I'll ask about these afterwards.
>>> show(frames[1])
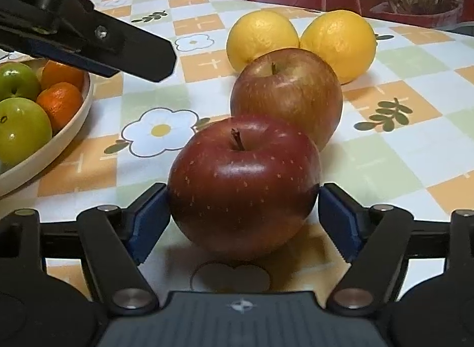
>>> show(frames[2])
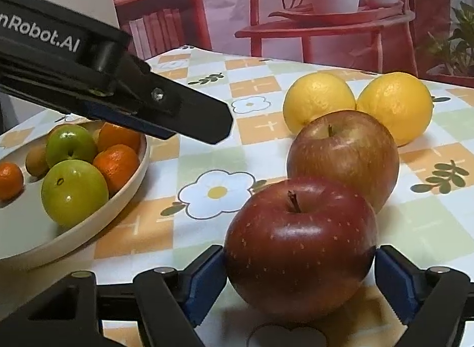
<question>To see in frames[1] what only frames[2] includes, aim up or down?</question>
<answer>up</answer>
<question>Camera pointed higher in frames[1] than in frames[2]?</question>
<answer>no</answer>
